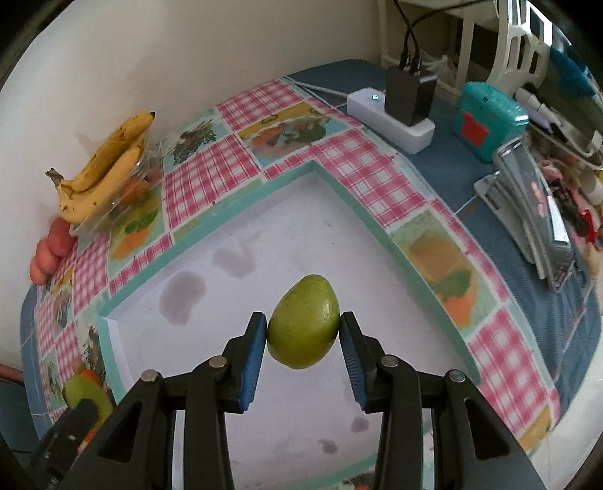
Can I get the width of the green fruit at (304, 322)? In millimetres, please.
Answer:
To grasp the green fruit at (304, 322), the gripper must open about 33 mm.
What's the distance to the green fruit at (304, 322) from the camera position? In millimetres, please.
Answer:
The camera is separated from the green fruit at (304, 322) by 103 mm.
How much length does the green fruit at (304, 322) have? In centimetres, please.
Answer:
A ruler laid along the green fruit at (304, 322) would read about 4.7 cm.
